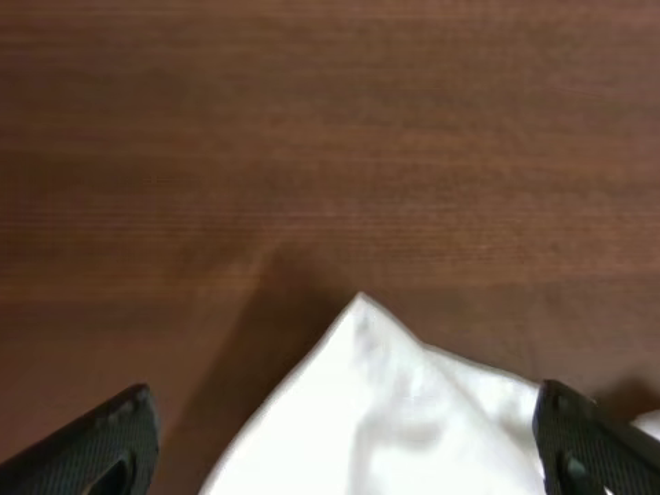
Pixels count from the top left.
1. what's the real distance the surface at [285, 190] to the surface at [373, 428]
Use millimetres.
102 millimeters
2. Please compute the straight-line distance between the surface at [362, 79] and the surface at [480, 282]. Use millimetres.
106 millimeters
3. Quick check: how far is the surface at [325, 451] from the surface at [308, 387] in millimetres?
25 millimeters
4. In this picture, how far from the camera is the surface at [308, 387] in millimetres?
171 millimeters
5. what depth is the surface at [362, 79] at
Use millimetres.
204 millimeters
